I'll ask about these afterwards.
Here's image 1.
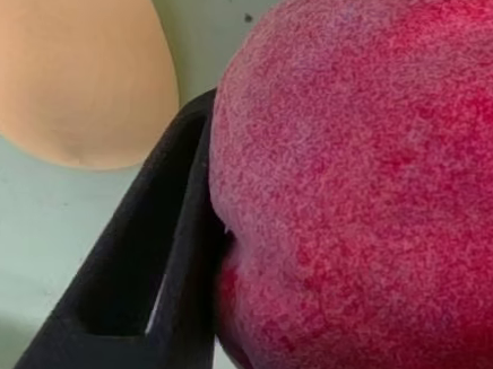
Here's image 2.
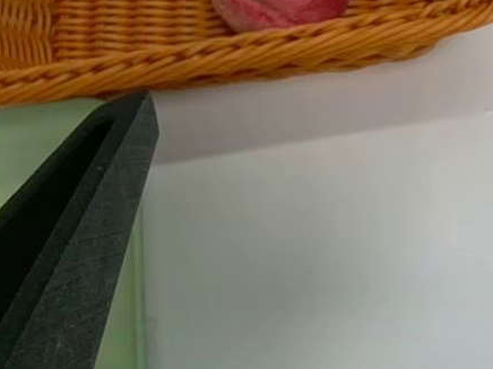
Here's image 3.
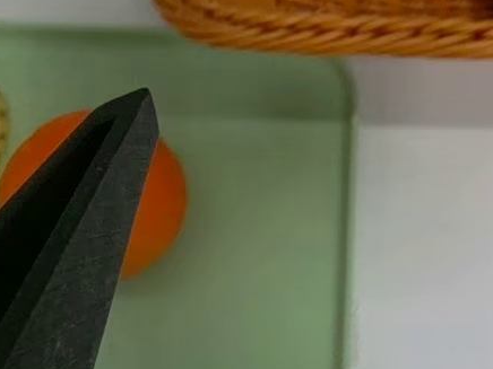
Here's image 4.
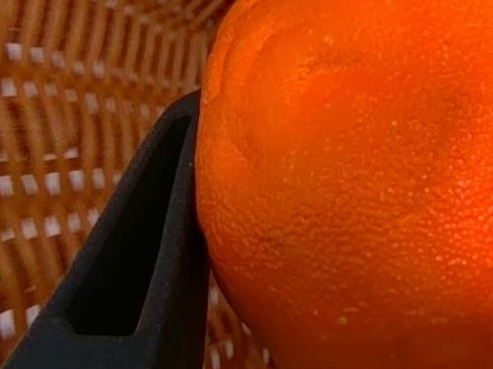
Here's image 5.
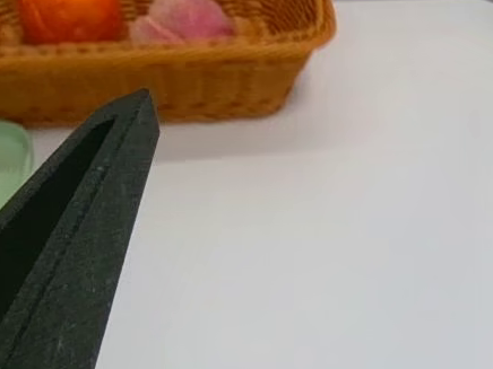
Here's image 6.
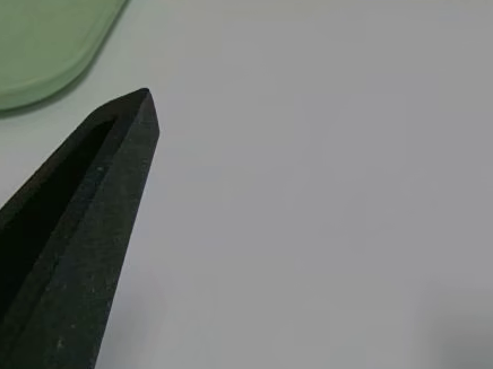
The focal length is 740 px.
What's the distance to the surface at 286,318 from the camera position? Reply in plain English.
0.212 m or so.
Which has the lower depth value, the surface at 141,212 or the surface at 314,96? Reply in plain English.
Closer: the surface at 141,212
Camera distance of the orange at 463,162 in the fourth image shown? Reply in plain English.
Approximately 0.068 m.
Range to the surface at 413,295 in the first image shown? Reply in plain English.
0.078 m from the camera.
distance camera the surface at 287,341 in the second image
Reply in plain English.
About 0.378 m.
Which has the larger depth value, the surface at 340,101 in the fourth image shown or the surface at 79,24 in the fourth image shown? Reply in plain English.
The surface at 79,24 in the fourth image shown lies farther out.
